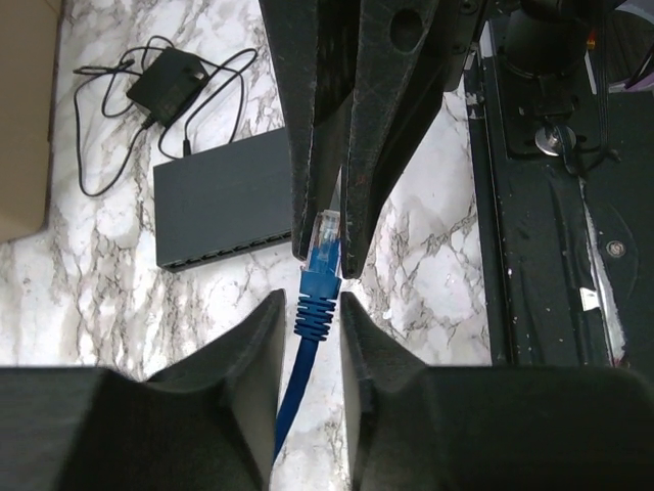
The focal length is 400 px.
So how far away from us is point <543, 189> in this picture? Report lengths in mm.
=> Close to 315 millimetres.
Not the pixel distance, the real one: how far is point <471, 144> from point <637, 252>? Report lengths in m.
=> ~0.147 metres
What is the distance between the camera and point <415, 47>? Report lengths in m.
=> About 0.097 metres from the camera.
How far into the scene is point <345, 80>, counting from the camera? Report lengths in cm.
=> Its depth is about 13.2 centimetres.
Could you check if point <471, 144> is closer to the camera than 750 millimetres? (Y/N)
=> Y.
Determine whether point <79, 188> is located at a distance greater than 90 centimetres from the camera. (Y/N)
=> N.
